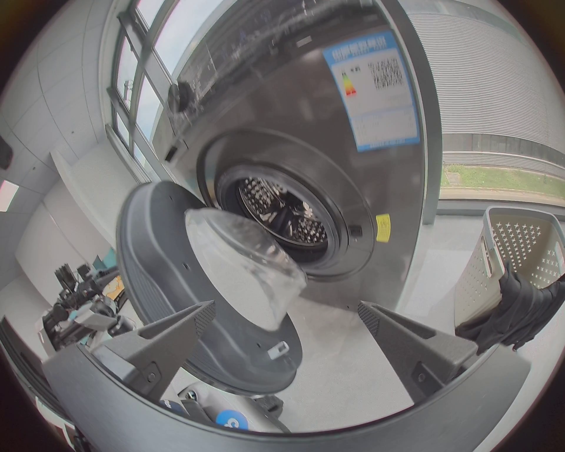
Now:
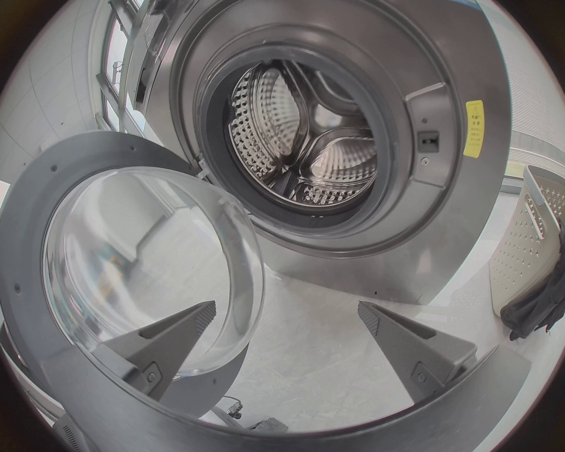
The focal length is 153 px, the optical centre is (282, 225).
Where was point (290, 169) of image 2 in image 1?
[286, 203]
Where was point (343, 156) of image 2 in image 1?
hidden
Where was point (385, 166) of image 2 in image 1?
[331, 239]
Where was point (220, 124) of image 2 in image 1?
[234, 188]
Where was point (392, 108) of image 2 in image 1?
[332, 215]
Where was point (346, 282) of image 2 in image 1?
[325, 297]
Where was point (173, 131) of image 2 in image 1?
[197, 185]
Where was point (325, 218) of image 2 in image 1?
[302, 254]
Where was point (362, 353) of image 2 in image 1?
[337, 353]
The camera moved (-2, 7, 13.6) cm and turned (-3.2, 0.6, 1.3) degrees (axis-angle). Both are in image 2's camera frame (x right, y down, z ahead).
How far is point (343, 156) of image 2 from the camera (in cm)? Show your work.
Same point in image 1: hidden, so can't triangulate
Depth by eye ≈ 40.9 cm
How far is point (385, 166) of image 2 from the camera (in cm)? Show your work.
Same point in image 1: (331, 239)
Lens distortion: too large to triangulate
Depth by eye ≈ 13.7 cm
